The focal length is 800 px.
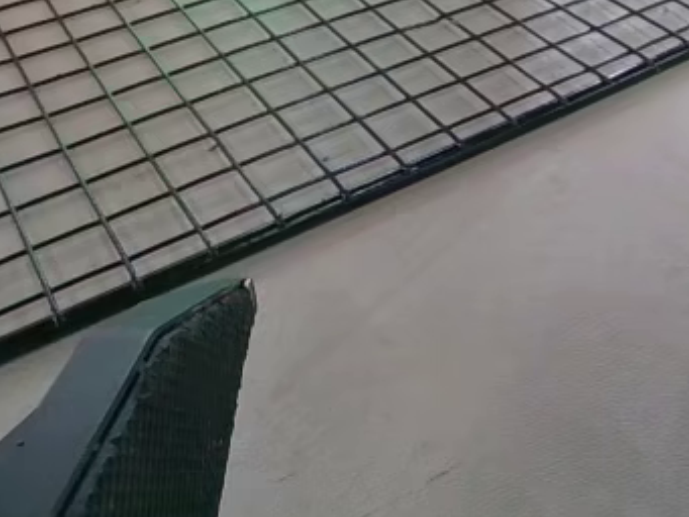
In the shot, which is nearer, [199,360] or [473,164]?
[199,360]

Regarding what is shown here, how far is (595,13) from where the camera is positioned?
201 millimetres

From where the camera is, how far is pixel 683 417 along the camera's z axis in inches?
4.97

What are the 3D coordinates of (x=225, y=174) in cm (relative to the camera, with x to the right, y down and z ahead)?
(-2.3, -1.7, 16.4)

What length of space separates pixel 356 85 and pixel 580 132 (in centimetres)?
5.2

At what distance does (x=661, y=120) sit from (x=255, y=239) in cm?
9.6

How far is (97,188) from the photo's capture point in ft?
0.536

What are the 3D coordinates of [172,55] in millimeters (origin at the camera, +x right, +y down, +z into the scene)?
(-39, -47, 193)

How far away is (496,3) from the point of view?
20.5 cm

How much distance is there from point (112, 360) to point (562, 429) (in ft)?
0.253

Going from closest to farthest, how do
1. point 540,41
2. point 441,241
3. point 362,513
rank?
point 362,513, point 441,241, point 540,41

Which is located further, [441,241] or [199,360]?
[441,241]

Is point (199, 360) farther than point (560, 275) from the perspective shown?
No

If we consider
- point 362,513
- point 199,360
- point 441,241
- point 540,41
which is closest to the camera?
point 199,360

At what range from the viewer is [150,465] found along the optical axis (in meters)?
0.075

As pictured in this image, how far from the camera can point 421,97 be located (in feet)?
0.591

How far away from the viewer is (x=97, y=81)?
18.8cm

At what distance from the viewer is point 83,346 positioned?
0.270ft

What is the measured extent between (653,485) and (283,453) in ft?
0.190

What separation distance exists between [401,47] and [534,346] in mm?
88

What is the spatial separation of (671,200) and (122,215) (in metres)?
0.109

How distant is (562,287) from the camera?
5.75 inches

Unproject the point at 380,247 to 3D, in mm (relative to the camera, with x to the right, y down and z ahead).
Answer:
(8, -2, 154)
